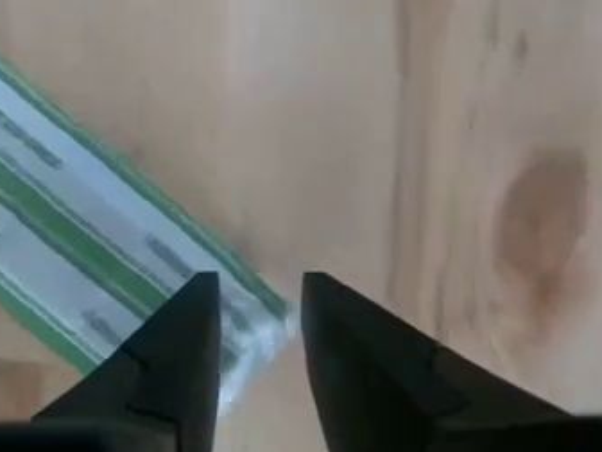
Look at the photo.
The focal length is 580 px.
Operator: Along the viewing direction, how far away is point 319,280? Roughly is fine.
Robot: 10 centimetres
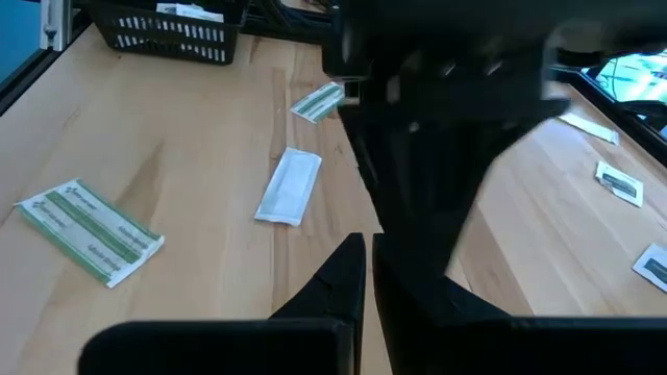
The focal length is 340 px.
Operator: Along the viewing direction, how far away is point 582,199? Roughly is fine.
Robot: 35 centimetres
